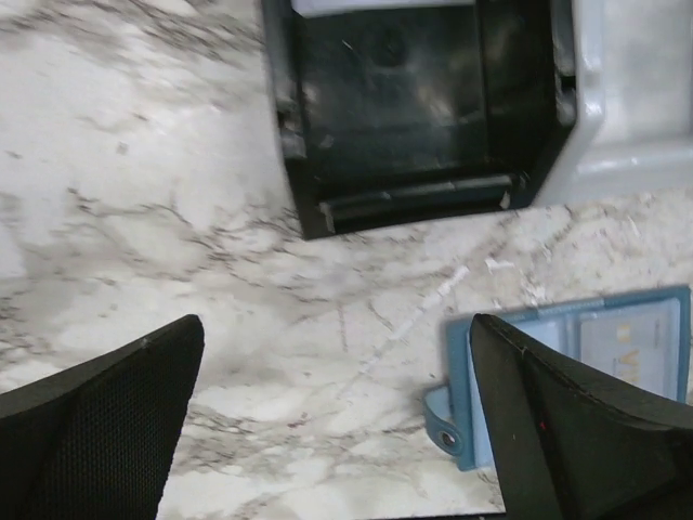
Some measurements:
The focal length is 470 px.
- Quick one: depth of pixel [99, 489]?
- 8.9 cm
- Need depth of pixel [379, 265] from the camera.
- 27.5 cm
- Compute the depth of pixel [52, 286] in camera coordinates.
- 26.7 cm
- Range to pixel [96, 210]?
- 26.0 cm
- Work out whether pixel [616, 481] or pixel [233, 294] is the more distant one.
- pixel [233, 294]
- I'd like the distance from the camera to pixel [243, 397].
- 28.8 cm
